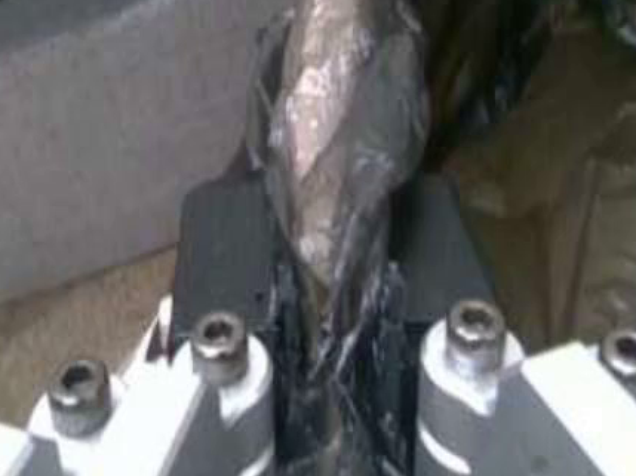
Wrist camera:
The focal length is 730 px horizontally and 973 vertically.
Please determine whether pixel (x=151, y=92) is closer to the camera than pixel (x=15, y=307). Yes.
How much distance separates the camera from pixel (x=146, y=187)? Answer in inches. About 18.9 inches from the camera.
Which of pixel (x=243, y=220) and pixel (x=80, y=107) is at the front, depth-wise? Pixel (x=243, y=220) is the nearer one.
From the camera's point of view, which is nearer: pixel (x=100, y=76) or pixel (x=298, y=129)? I'd say pixel (x=298, y=129).
